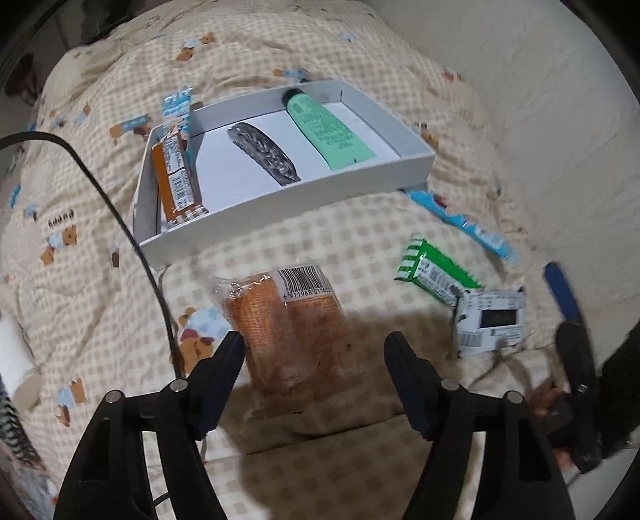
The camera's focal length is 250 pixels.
Guess how far the quilt near (x=340, y=239) is from the lens. Give it in cm. A rough figure will do. Just the number.
18
Which sits further from the lens, the orange packet near (x=291, y=332) or the green tube near (x=328, y=128)?
green tube
how about the surface at (x=167, y=196), is it farther than 30cm from the camera
(Y/N)
N
How far is the surface at (x=340, y=395) from me, looking through this camera? Give it in cm. A rough figure will do. Just the number.
14
How far is the surface at (x=297, y=318) from where the picture was taken? Give it in cm. A rough figure will do. Just the number.
13
Can you tell how far the surface at (x=478, y=201) is from the camera? Give it in cm. A rough figure will do. Just the number.
29
